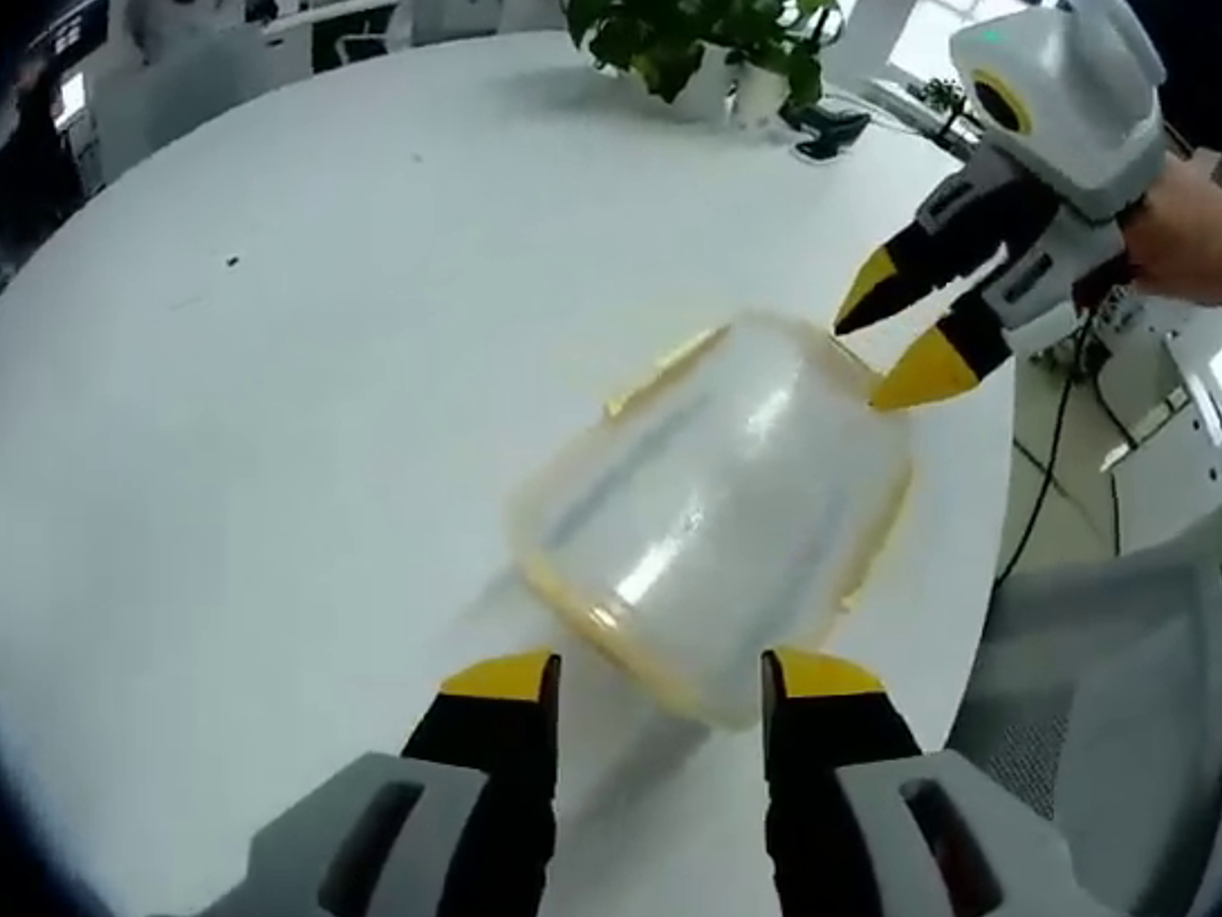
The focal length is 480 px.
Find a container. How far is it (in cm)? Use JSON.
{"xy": [702, 532], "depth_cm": 23.3}
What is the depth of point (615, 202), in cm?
38.1
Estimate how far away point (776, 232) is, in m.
0.429
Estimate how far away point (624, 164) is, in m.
0.430
